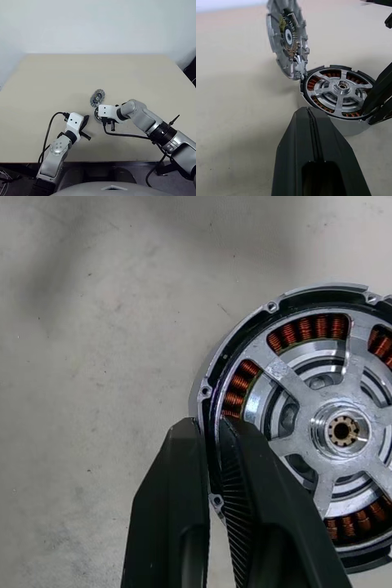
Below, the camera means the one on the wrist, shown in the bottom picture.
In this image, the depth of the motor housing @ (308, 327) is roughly 10.4 centimeters.
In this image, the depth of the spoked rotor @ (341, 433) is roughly 9.7 centimeters.
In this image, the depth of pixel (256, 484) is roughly 6.4 centimeters.
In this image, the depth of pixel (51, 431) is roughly 11.2 centimeters.
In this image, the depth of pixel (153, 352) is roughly 11.9 centimeters.
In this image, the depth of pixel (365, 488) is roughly 10.6 centimeters.
